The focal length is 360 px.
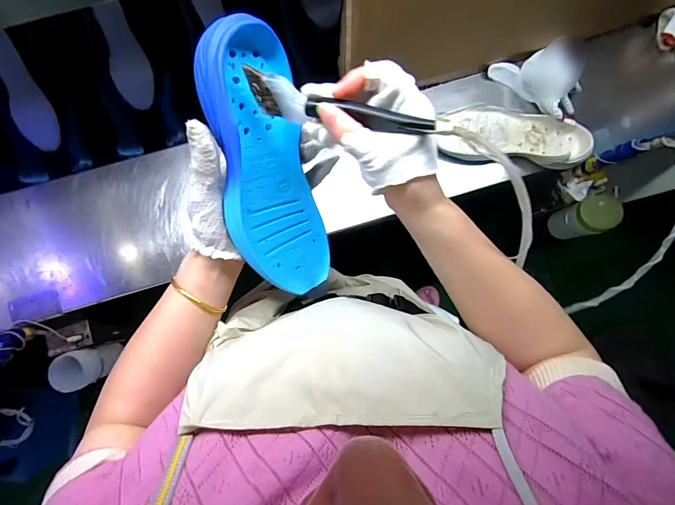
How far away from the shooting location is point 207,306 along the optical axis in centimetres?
35.9

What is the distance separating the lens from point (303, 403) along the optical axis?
232 millimetres

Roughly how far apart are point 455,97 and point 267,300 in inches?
22.51

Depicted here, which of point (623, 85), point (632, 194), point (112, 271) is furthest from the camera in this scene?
point (632, 194)

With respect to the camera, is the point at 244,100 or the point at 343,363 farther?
the point at 244,100

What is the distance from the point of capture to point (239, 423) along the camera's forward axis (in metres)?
0.228

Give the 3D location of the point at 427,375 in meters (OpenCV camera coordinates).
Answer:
(0.060, 0.081, 0.240)

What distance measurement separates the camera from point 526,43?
66.9cm

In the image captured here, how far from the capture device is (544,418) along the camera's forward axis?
0.210 m

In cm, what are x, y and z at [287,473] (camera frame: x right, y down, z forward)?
(-2.8, 12.2, 20.1)

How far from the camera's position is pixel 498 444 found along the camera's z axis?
0.202 meters

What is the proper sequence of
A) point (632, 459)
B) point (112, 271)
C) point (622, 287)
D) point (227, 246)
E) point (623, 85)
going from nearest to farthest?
point (632, 459), point (227, 246), point (622, 287), point (112, 271), point (623, 85)

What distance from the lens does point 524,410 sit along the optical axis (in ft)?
0.717

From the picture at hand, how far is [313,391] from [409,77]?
234 millimetres

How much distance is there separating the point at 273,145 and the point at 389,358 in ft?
0.705

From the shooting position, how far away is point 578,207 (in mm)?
728

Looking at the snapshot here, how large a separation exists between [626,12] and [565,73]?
0.152 m

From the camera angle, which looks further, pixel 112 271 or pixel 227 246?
pixel 112 271

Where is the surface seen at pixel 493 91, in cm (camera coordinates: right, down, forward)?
(30.5, -31.5, 71.1)

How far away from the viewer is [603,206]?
28.07 inches

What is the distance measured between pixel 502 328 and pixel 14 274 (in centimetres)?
81.4

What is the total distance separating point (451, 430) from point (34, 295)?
759 mm

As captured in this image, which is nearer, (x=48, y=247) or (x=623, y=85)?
(x=48, y=247)
